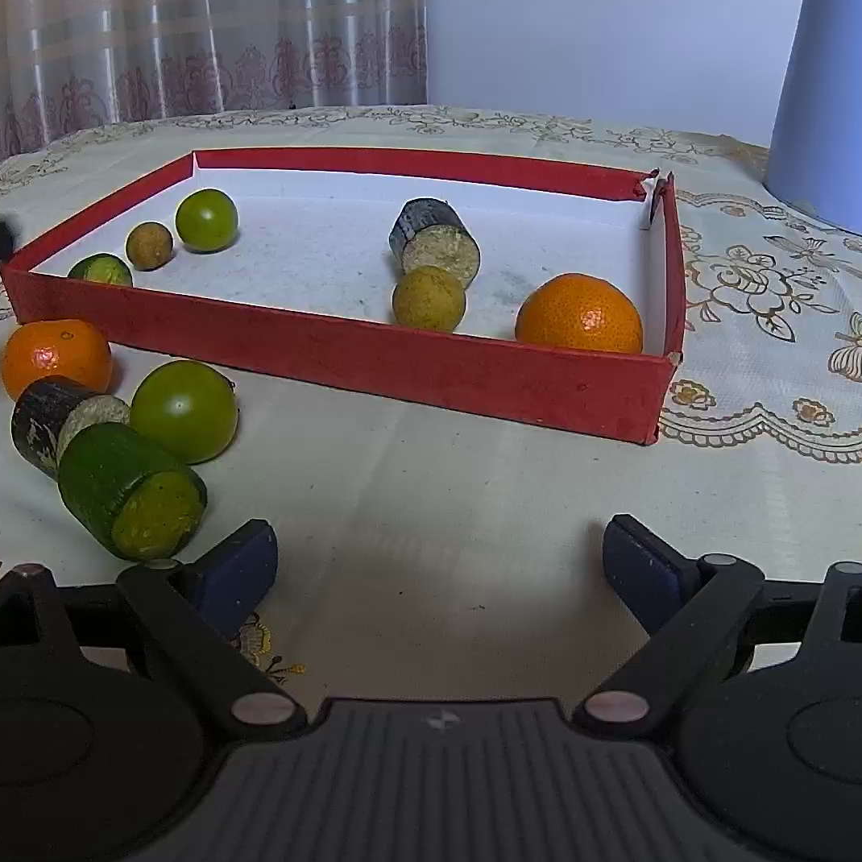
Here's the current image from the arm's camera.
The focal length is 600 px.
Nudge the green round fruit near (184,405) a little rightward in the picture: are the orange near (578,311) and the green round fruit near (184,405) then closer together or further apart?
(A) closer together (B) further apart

A

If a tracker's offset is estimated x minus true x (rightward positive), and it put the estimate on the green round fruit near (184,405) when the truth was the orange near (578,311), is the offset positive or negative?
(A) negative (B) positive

A

